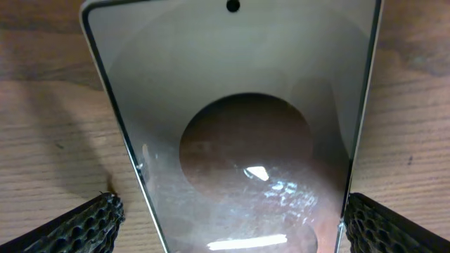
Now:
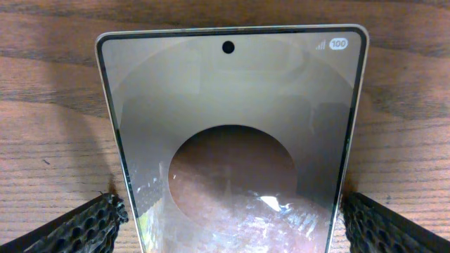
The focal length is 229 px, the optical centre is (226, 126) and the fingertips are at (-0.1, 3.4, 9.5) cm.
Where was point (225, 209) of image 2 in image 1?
[241, 182]
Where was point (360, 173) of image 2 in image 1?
[384, 136]
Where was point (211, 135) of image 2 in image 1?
[221, 107]
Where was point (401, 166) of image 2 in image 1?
[425, 127]
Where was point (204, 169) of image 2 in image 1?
[216, 144]
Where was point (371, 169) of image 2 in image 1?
[395, 131]
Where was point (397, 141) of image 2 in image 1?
[424, 100]
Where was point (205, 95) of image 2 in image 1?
[211, 62]
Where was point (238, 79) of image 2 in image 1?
[246, 40]
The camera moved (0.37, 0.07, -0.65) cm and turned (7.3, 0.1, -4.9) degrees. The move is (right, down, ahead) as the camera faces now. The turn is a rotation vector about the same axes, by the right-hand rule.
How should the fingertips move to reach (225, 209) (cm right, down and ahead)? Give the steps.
Same point in image 1: (241, 182)
Lens distortion: small
Corrected for the turn = (241, 182) rotated by (-7.3, -0.1, 4.9) degrees = (235, 215)
Shift in x = 235 - 225 = 10 px
Pixels from centre = 235 - 226 = 9 px
Depth = (focal length * move right - pixels from centre * move ahead) / shift = (229 * 0.37 - 9 * (-0.65)) / 10 = (84.73 - (-5.85)) / 10 = 90.58 / 10 = 9.1 cm
Right of the camera = (x - centre x) * depth / focal length = (225 - 226) * 9.1 / 229 = 0.0 cm
Down from the camera = (y - centre y) * depth / focal length = (209 - 126) * 9.1 / 229 = 3.3 cm
Offset = (right, down, depth) - fingertips = (0.0, 3.3, 9.1) - (-0.1, 3.4, 9.5) = (0.1, -0.1, -0.4) cm
Would the fingertips close on that exact spot? yes
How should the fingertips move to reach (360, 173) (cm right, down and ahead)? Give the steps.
Same point in image 1: (384, 136)
Lens distortion: small
Corrected for the turn = (384, 136) rotated by (-7.3, -0.1, 4.9) degrees = (383, 179)
Shift in x = 383 - 360 = 23 px
Pixels from centre = 383 - 226 = 157 px
Depth = (focal length * move right - pixels from centre * move ahead) / shift = (229 * 0.37 - 157 * (-0.65)) / 23 = (84.73 - (-102.05)) / 23 = 186.78 / 23 = 8.1 cm
Right of the camera = (x - centre x) * depth / focal length = (360 - 226) * 8.1 / 229 = 4.7 cm
Down from the camera = (y - centre y) * depth / focal length = (173 - 126) * 8.1 / 229 = 1.7 cm
Offset = (right, down, depth) - fingertips = (4.7, 1.7, 8.1) - (-0.1, 3.4, 9.5) = (4.8, -1.7, -1.4) cm
Would the fingertips close on that exact spot? no
